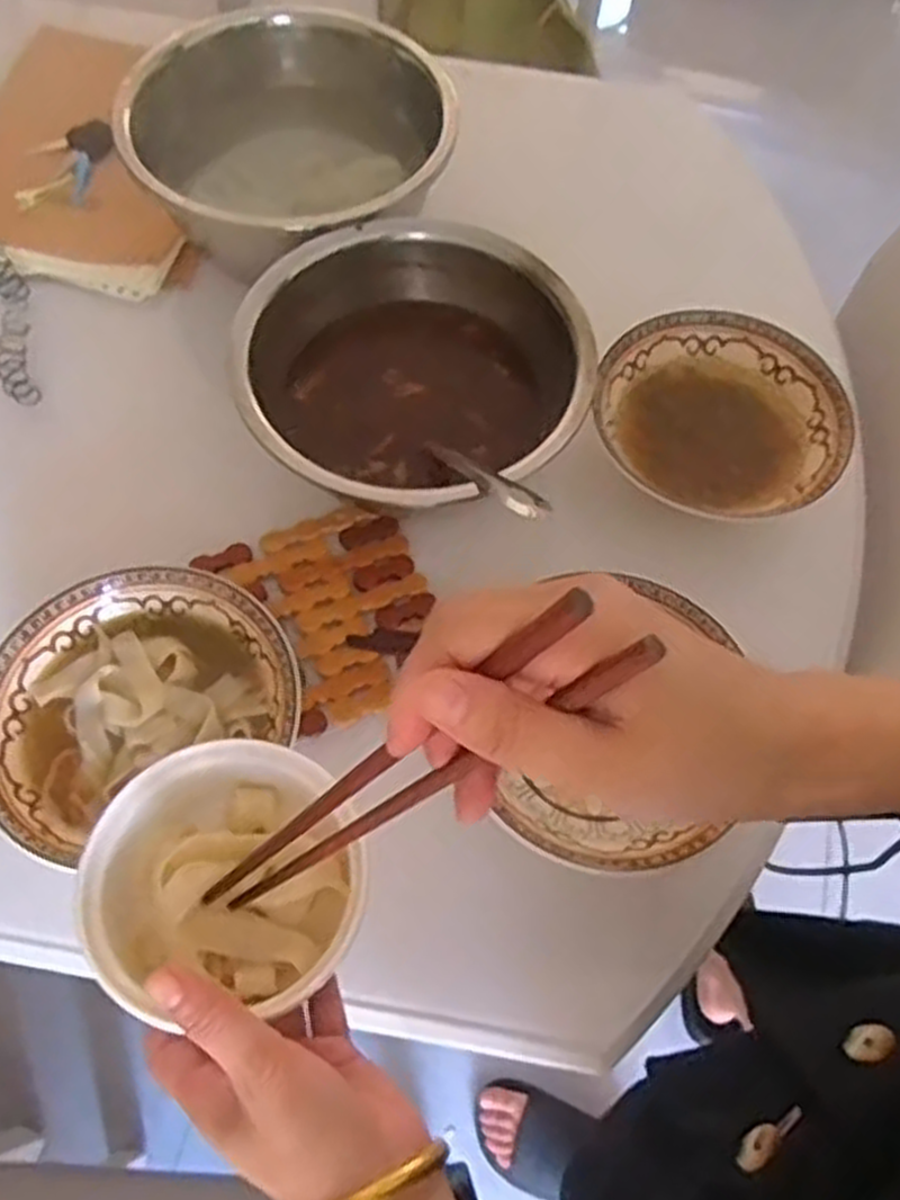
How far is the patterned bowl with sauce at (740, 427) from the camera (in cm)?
63.9
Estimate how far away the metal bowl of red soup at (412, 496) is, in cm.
60.8
